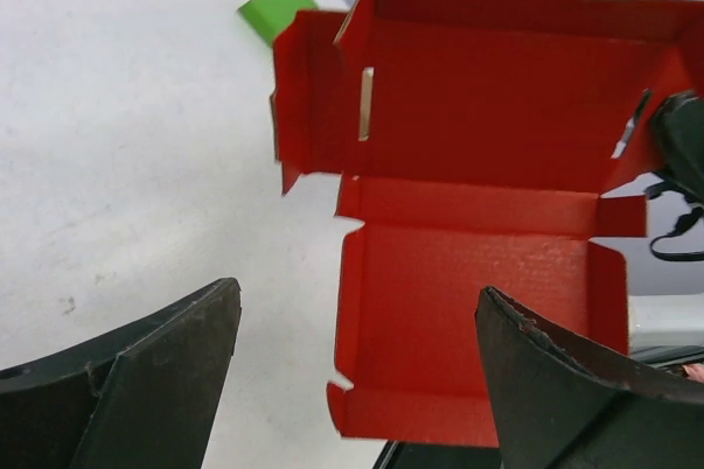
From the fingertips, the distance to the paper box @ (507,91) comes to 11.5 cm.
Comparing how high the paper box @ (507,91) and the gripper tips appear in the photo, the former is higher.
